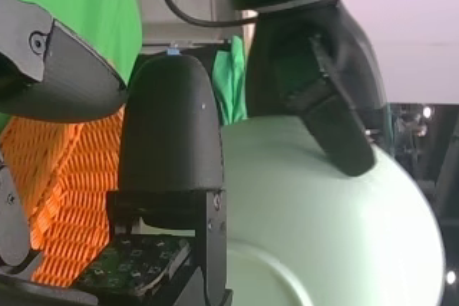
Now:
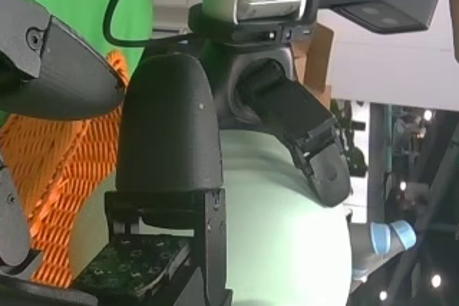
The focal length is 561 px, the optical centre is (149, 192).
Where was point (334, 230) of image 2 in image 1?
moved
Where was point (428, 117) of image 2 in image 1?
[427, 114]
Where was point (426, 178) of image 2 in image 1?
[431, 175]
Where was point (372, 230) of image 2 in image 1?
hidden
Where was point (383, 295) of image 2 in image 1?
hidden
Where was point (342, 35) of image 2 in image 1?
hidden
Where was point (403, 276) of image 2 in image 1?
hidden
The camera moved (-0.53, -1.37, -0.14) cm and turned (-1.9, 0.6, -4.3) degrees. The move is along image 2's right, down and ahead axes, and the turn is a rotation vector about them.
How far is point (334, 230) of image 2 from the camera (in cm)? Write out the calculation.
Same point in image 1: it moved, so can't triangulate
Estimated depth ≈ 35.9 cm
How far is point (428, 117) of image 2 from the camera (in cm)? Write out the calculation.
Same point in image 1: (427, 114)
Lens distortion: small
Without the rotation = (427, 114) rotated by (1.9, -0.6, 4.3) degrees = (427, 116)
Disparity in x = 427 - 428 = -1 px, too small to triangulate
Estimated depth ≈ 559.4 cm
